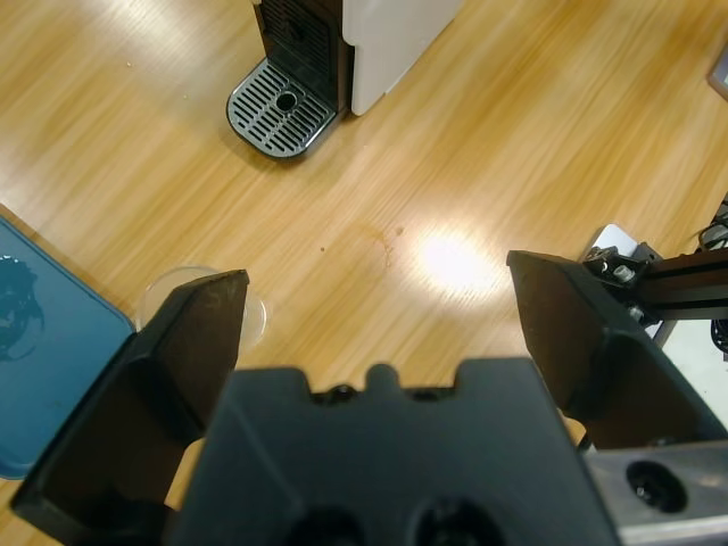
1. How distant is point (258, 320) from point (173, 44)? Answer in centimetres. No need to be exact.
Around 28 cm
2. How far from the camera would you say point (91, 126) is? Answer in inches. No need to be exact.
Around 12 in
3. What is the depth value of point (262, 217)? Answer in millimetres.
Around 324 mm
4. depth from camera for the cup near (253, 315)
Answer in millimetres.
Around 316 mm
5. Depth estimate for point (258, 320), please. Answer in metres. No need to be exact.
Around 0.32 m
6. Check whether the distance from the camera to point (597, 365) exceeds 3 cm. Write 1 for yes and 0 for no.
1
